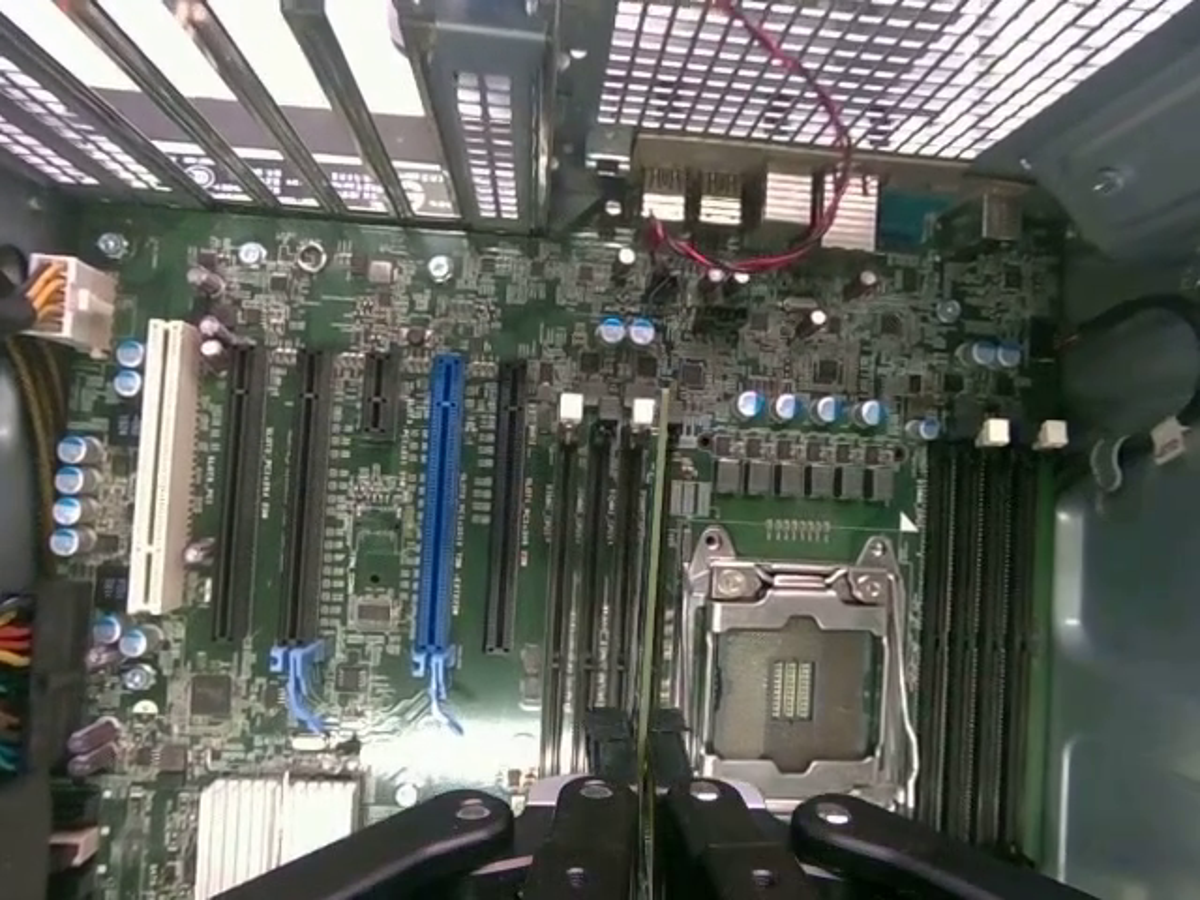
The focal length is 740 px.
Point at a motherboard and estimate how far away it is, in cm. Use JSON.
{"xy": [469, 477], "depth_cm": 23.6}
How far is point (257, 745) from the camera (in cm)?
22.7
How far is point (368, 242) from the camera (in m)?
0.236
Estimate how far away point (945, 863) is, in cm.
8.3
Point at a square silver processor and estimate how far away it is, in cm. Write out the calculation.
Position in the image: (794, 689)
Opposite edges: (677, 671), (904, 663)
Size in the image = sqrt((904 - 677)^2 + (671 - 663)^2) = 227 px
Actual size: about 7.6 cm
Distance from the camera = focal length * actual size / size in the image = 740 * 7.6 / 227 = 24.8 cm
